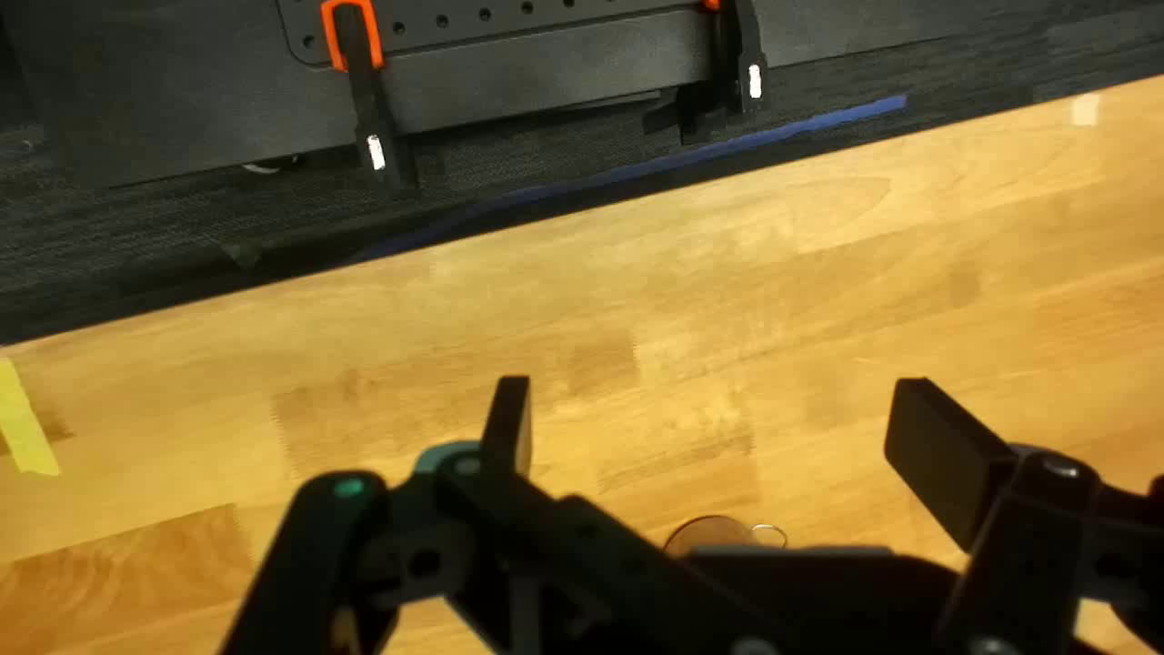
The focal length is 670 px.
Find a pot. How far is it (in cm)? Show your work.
Location: (712, 530)
Edges: (667, 539), (779, 528)
Apparent size = sqrt((779 - 667)^2 + (539 - 528)^2) = 113 px
Physical size ≈ 9.6 cm
Depth = focal length * physical size / apparent size = 670 * 9.6 / 113 = 56.9 cm
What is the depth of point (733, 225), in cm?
50.7
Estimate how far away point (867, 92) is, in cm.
138.5
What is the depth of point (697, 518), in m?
0.549
